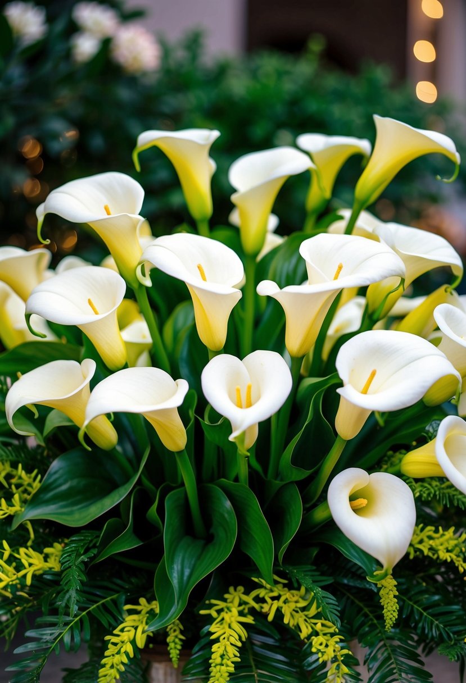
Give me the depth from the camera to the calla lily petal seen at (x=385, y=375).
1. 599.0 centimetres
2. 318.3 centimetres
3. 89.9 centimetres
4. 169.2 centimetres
3.

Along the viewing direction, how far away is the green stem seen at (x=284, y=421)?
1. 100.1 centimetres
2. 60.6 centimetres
1.

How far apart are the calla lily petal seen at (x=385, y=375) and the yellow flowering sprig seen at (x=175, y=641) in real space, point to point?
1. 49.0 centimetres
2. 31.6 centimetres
2.

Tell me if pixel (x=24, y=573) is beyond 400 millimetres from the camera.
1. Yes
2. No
1.

